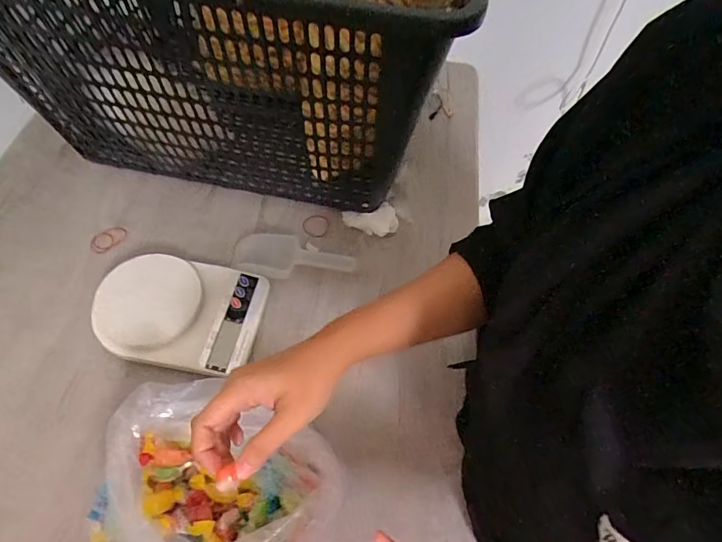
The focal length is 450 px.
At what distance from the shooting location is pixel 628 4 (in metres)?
0.69

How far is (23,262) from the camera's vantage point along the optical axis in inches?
21.63

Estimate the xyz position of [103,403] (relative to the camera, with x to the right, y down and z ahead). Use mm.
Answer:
(-275, 142, 481)

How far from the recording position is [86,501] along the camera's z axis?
433 mm

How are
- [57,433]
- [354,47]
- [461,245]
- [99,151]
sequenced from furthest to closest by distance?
1. [99,151]
2. [57,433]
3. [461,245]
4. [354,47]

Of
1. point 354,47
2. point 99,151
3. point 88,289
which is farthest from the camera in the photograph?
point 99,151

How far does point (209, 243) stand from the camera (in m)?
0.60

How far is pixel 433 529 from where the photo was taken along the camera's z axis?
44.0cm

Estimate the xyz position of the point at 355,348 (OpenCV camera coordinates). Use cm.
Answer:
(-0.4, 5.7, 33.3)

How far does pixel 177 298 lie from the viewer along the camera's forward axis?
1.693 feet

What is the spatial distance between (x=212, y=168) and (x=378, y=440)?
0.39 metres

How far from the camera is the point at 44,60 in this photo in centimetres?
46.0

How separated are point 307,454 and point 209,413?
0.378ft

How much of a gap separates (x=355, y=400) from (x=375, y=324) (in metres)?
0.18

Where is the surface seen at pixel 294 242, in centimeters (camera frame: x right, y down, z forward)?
(-8.2, -3.5, 55.0)

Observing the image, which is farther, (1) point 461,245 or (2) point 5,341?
(2) point 5,341

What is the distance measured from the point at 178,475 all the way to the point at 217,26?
377mm

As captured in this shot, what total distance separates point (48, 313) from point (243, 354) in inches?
9.35

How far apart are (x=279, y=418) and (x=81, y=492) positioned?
285 millimetres

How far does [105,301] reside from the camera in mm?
489

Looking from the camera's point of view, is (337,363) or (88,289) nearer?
(337,363)

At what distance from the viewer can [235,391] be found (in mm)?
298
